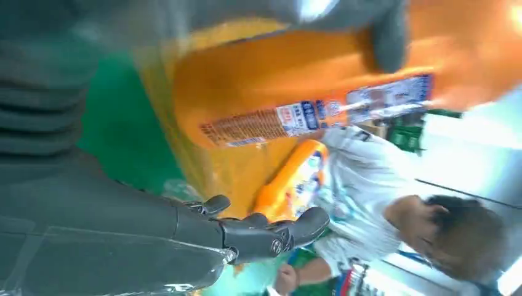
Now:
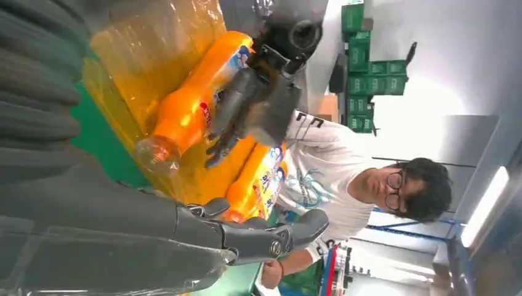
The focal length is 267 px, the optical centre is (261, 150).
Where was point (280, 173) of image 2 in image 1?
[315, 183]
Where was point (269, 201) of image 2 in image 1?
[298, 210]
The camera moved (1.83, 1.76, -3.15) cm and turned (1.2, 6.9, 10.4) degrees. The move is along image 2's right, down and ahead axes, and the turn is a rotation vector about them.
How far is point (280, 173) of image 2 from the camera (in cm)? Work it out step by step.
Same point in image 1: (315, 183)
Lens distortion: small
With the camera's turn undone = (315, 183) rotated by (-1.2, -6.9, -10.4) degrees = (288, 181)
Shift in x = 288 - 280 = 8 px, too small to triangulate
Estimated depth ~ 74.8 cm
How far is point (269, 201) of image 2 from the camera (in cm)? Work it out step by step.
Same point in image 1: (298, 210)
Lens distortion: small
With the camera's turn undone = (298, 210) rotated by (-1.2, -6.9, -10.4) degrees = (277, 210)
Shift in y = 210 - 201 = 9 px, too small to triangulate
Estimated depth ~ 69.8 cm
